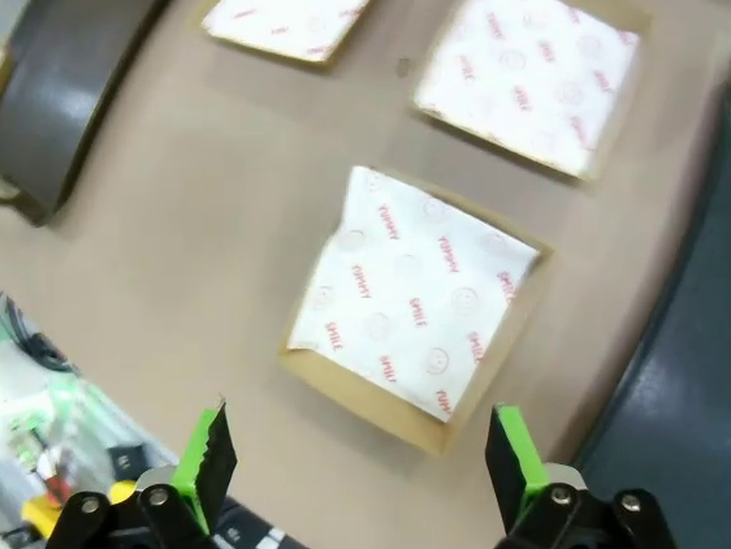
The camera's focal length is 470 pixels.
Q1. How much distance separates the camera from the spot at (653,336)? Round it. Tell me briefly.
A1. The spot at (653,336) sits 10 inches from the camera.

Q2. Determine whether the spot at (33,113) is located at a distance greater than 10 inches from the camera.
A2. yes

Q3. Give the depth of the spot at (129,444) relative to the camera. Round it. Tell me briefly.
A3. Seen from the camera, the spot at (129,444) lies at a depth of 21 inches.

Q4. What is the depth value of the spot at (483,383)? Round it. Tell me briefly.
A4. From where the picture was taken, the spot at (483,383) is about 11 inches away.

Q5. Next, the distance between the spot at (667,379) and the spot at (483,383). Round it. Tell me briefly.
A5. Straight-line distance, the spot at (667,379) to the spot at (483,383): 5 inches.

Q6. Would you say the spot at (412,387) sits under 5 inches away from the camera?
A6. no

